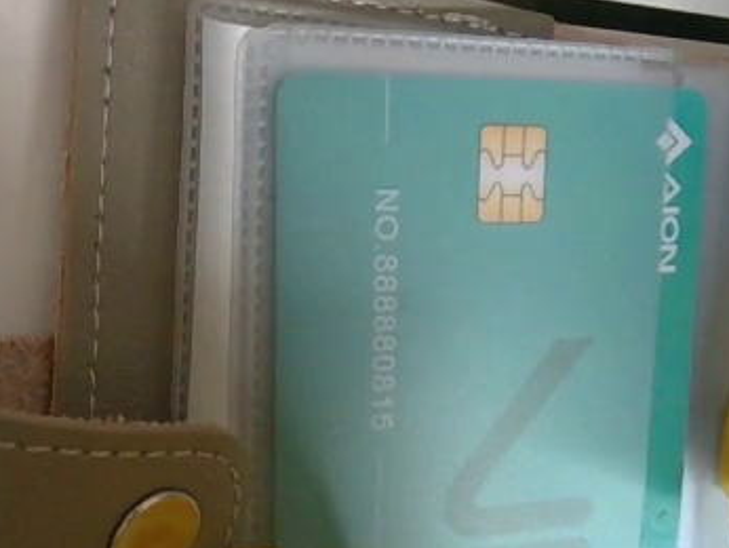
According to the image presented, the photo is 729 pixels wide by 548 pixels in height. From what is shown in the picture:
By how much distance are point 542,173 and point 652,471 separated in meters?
0.041

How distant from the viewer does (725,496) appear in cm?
12.3

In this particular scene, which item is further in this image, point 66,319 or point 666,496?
point 666,496

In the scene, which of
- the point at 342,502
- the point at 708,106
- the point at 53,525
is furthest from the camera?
the point at 708,106

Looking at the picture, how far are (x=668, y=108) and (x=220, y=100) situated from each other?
56 millimetres

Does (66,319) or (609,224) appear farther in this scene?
(609,224)

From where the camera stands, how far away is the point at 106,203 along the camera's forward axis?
84 millimetres

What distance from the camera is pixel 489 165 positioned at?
0.317ft

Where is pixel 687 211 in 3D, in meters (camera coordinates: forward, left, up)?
(0.107, -0.040, 0.008)

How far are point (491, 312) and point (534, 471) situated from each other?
0.067ft

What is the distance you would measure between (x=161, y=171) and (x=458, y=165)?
0.033 metres

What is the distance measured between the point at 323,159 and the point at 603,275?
39 millimetres

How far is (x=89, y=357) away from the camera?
0.084m

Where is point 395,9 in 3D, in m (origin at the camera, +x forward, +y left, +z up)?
(0.100, -0.004, 0.031)

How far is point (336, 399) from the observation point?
9.1cm

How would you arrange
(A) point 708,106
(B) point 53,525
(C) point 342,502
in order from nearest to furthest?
(B) point 53,525 < (C) point 342,502 < (A) point 708,106

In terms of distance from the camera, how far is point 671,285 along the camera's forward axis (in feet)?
0.350

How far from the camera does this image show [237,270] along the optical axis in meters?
0.086

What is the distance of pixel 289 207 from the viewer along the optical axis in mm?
86

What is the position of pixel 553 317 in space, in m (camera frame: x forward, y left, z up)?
(0.101, -0.022, -0.005)

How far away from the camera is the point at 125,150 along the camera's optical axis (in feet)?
0.276

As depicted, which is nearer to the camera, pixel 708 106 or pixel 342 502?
pixel 342 502
